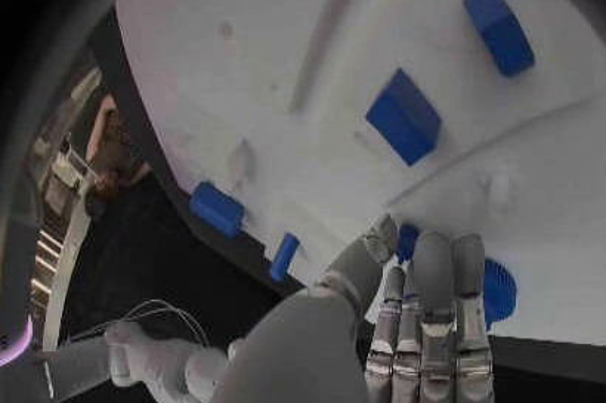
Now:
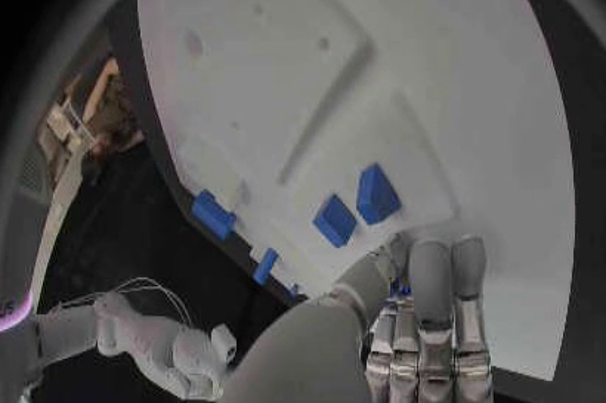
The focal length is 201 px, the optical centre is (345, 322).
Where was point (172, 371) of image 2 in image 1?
[186, 397]
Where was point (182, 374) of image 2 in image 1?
[197, 399]
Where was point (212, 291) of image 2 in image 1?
[229, 307]
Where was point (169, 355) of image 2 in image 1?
[182, 379]
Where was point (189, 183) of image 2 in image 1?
[187, 181]
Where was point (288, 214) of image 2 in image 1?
[308, 170]
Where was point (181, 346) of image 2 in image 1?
[194, 368]
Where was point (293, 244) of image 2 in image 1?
[315, 219]
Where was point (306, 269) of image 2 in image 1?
[334, 252]
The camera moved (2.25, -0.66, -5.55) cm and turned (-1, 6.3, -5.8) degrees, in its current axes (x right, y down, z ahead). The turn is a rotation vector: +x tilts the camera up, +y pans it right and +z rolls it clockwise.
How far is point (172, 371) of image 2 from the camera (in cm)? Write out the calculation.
In image 1: (186, 397)
Lens distortion: too large to triangulate
Depth ≈ 29.5 cm
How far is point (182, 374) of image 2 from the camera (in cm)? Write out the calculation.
In image 1: (197, 399)
Lens distortion: too large to triangulate
Depth ≈ 30.6 cm
